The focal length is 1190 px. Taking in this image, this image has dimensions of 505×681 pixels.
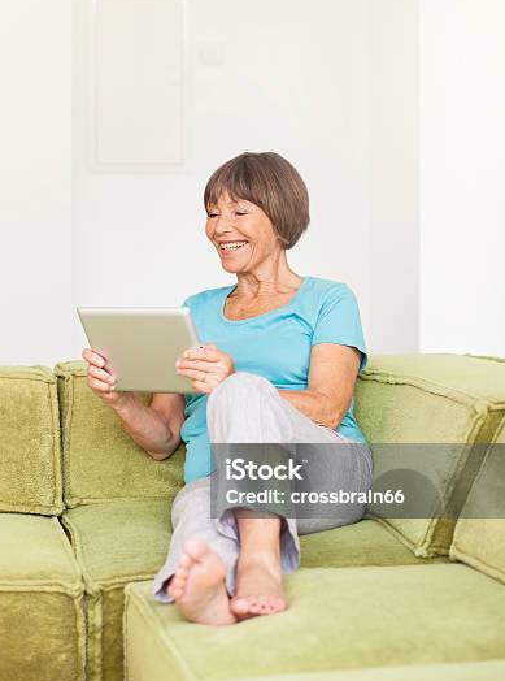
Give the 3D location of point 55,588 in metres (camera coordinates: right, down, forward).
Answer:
(-0.31, 0.38, 1.84)

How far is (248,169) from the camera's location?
7.77 feet

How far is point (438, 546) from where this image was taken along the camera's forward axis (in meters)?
2.00

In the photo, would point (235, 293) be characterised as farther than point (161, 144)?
No

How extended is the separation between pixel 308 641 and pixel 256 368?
885mm

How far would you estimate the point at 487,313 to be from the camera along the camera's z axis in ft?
13.8

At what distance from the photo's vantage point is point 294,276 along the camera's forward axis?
96.2 inches

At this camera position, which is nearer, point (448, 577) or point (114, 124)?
point (448, 577)

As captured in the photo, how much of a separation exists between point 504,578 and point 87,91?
11.3 feet

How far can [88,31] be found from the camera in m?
4.75

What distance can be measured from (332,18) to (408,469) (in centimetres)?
322

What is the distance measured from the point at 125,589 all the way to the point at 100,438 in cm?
65

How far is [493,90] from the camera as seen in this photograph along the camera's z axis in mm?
4154

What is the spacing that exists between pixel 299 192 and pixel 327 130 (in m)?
2.64

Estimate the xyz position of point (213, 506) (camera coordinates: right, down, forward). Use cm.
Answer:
(-6, 26, 188)

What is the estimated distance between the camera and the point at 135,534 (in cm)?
210

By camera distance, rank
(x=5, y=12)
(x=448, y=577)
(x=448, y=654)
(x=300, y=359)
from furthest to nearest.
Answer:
(x=5, y=12), (x=300, y=359), (x=448, y=577), (x=448, y=654)

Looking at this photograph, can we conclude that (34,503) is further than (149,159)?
No

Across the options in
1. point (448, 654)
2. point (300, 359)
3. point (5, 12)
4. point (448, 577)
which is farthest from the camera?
point (5, 12)

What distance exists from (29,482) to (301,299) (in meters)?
0.65

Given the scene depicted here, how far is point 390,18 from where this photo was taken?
14.9 feet

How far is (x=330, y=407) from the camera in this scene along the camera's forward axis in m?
2.16

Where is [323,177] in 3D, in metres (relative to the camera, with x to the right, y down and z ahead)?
(0.30, -0.68, 4.97)
